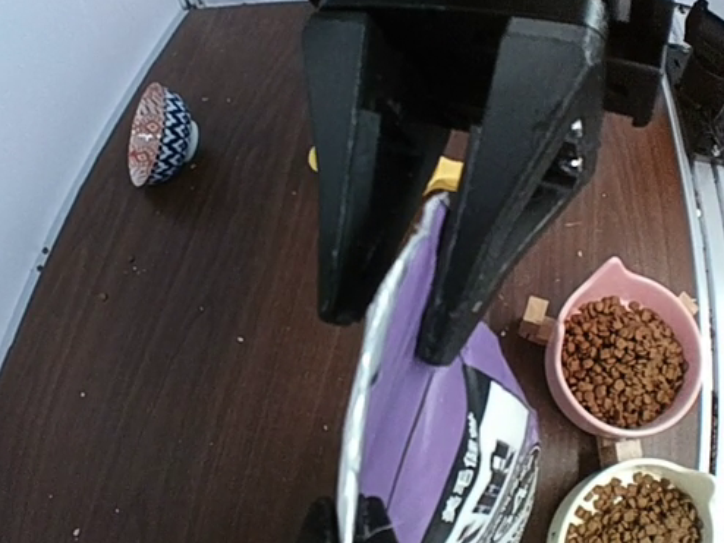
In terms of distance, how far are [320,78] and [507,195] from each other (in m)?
0.054

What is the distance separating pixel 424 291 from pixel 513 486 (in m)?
0.120

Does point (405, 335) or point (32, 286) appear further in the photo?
point (32, 286)

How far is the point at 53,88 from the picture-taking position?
0.511 meters

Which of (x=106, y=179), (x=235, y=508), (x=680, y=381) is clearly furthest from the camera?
(x=106, y=179)

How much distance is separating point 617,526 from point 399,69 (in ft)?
1.093

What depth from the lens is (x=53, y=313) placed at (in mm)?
477

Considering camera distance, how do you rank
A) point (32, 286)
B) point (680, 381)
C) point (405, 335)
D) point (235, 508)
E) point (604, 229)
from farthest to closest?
point (32, 286)
point (604, 229)
point (235, 508)
point (680, 381)
point (405, 335)

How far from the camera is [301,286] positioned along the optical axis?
17.68 inches

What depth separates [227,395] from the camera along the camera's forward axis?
0.411 meters

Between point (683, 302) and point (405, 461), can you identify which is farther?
point (683, 302)

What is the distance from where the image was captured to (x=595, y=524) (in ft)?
0.966

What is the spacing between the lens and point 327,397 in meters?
0.399

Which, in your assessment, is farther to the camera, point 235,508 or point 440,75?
point 235,508

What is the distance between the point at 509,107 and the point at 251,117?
1.689ft

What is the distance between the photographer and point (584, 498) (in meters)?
0.289

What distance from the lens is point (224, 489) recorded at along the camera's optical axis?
1.225 feet

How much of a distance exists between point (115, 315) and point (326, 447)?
0.259m

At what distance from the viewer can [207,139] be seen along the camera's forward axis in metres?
0.553

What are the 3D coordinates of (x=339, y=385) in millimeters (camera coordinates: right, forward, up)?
(-19, 403, -95)

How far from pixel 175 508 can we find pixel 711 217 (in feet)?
1.904

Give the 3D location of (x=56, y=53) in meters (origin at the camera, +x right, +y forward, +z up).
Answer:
(-0.387, 0.503, 0.279)

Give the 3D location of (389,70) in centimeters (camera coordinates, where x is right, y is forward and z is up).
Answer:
(0.7, 12.0, 5.2)
